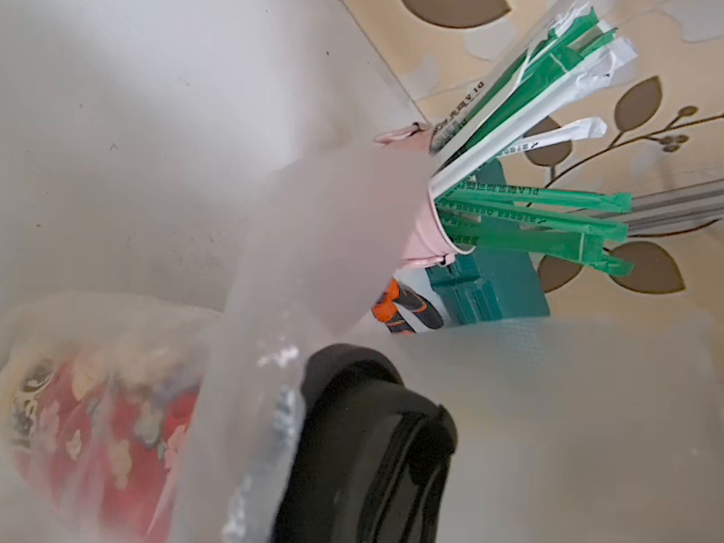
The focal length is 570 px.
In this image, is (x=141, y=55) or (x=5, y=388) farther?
(x=141, y=55)

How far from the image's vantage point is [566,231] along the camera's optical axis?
0.437 metres

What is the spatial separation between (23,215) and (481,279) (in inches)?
19.80

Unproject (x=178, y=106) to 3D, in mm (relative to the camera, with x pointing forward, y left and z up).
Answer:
(364, 124, 105)

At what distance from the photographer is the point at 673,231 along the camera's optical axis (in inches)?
35.35

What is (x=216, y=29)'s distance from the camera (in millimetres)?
412

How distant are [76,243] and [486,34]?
1.728 ft

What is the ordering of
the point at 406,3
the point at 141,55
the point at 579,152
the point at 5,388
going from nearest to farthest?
the point at 5,388
the point at 141,55
the point at 406,3
the point at 579,152

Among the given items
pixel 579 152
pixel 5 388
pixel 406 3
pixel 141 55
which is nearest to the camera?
pixel 5 388

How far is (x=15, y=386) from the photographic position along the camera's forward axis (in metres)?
0.216

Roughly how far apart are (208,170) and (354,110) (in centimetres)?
23.7

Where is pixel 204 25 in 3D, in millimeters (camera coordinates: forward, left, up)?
(400, 116, 170)

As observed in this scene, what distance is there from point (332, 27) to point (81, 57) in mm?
320

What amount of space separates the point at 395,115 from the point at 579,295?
0.419 metres

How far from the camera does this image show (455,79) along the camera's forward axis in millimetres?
717

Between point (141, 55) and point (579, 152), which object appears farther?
point (579, 152)

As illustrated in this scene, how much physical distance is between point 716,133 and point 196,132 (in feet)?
2.157

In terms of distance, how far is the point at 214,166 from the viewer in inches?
15.16

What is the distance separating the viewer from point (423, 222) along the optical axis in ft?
1.371

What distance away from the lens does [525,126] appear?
37.4 centimetres

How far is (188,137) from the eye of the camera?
0.368 m

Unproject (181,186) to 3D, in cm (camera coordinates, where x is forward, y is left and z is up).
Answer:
(35.5, 11.9, 5.3)
